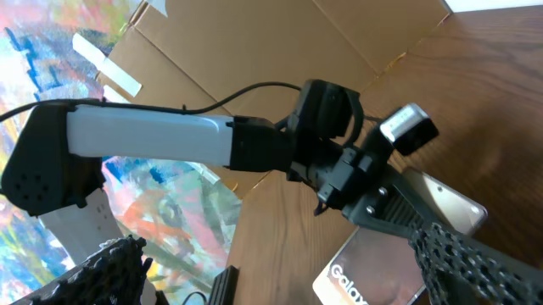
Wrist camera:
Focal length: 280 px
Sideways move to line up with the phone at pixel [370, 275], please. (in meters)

0.095 m to the right

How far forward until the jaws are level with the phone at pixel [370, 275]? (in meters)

Roughly 0.114 m

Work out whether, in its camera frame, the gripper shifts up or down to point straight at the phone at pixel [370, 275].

Down

